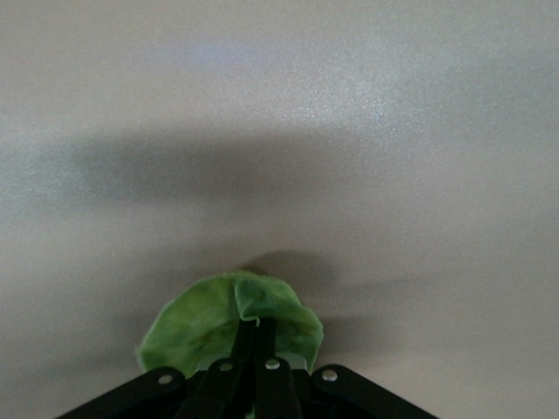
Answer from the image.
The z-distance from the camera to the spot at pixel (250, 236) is 145 mm.
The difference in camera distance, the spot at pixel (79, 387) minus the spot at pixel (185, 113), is 26 mm.
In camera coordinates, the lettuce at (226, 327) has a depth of 145 mm.
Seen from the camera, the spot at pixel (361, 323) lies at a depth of 152 mm.
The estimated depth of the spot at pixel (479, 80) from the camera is 131 mm.
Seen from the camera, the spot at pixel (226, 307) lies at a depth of 144 mm.
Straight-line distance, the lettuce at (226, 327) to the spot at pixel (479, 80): 141 mm.
